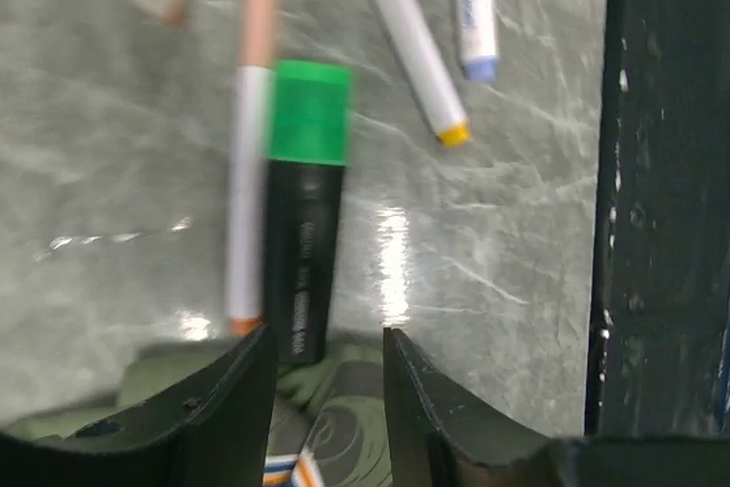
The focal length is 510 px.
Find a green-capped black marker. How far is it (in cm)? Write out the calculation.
Position in the image: (309, 110)
Endpoints: (288, 362), (315, 63)
Size in pixels = sqrt((315 - 288)^2 + (362 - 63)^2) = 300 px
True size ≈ 10.4 cm
Distance from the camera = focal length * true size / size in pixels = 510 * 10.4 / 300 = 17.7 cm
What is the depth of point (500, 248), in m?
0.205
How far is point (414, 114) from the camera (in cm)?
18.9
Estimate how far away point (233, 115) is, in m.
0.179
